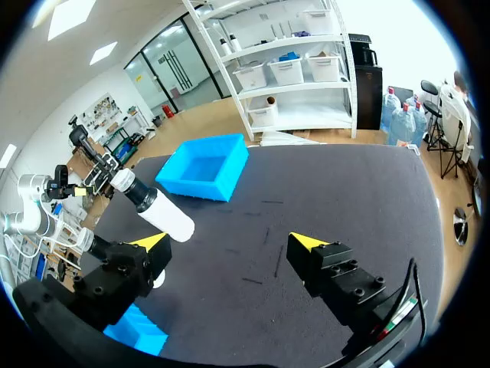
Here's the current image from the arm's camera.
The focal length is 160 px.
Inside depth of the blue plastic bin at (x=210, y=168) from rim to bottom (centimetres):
7.1
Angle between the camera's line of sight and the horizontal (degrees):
46
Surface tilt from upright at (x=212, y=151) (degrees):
6
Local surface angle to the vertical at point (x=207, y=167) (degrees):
89
